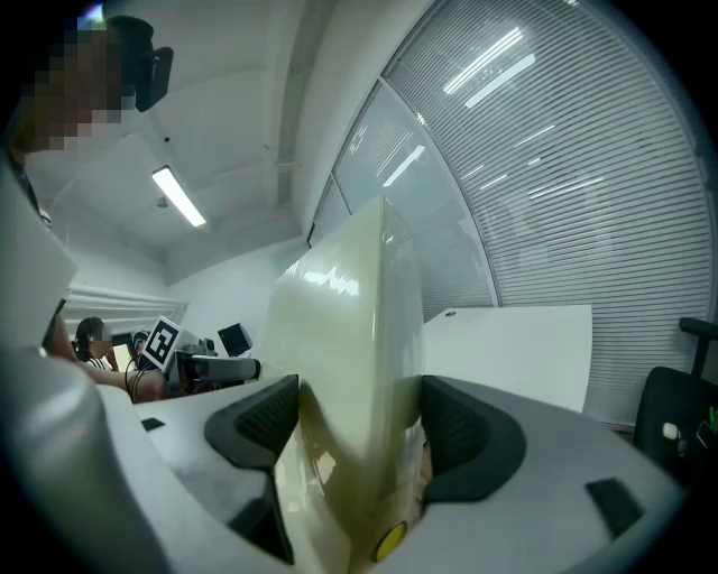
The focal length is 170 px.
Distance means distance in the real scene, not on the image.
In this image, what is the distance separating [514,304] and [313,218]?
105.58 inches

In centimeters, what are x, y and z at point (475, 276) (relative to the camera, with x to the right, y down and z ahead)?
(62.8, -6.9, 81.2)

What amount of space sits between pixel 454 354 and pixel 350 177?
1.600 meters

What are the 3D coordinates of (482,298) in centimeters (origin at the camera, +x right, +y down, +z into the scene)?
(67.9, 5.3, 80.8)

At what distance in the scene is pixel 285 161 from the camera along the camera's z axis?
7.646ft

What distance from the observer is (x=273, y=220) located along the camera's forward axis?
317.7 centimetres

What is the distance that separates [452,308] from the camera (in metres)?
0.984

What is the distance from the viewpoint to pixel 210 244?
2.591 meters

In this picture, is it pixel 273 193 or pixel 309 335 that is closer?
pixel 309 335

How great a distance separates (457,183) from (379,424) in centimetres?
99.1

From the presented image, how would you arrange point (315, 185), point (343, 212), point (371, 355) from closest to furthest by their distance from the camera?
1. point (371, 355)
2. point (343, 212)
3. point (315, 185)

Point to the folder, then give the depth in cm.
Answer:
(348, 381), 9.1 cm

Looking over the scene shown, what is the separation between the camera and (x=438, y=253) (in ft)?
3.190

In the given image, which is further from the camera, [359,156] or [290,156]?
[290,156]

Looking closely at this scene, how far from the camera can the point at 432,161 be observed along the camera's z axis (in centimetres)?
75.3

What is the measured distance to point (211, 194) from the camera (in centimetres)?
206.0

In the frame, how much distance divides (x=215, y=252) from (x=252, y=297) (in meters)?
1.162

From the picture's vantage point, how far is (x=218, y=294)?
8.346 ft
